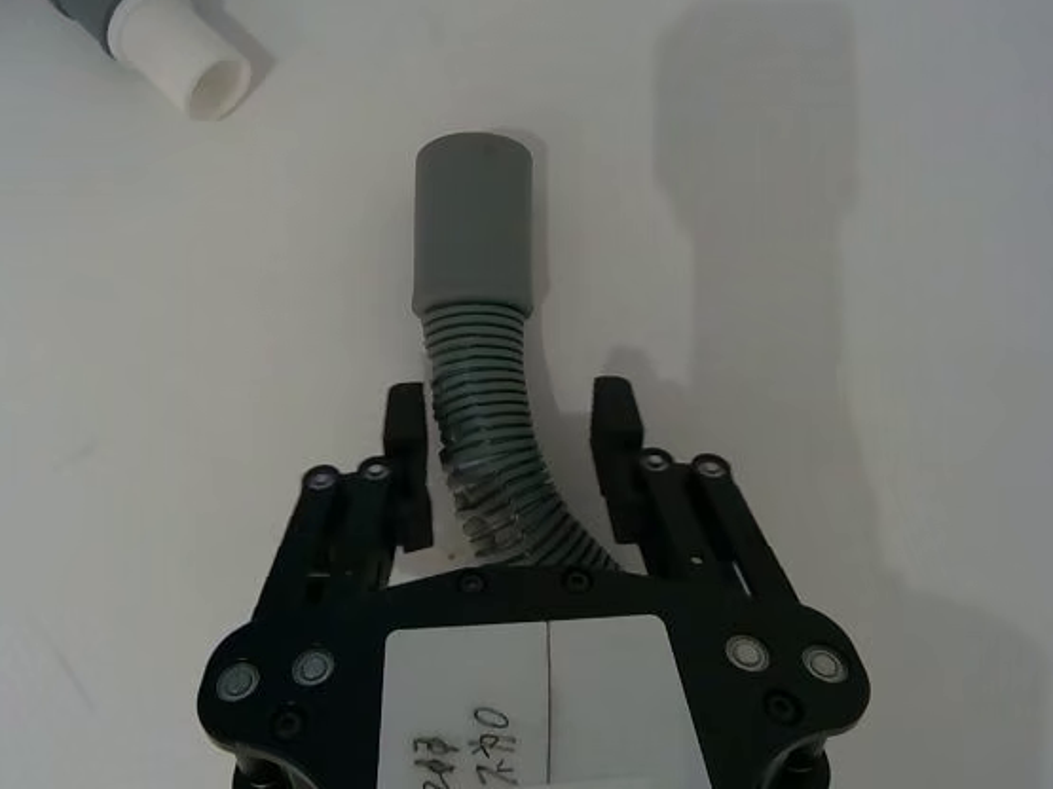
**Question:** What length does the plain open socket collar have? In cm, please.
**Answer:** roughly 4.2 cm

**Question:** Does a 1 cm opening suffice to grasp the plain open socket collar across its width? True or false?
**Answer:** false

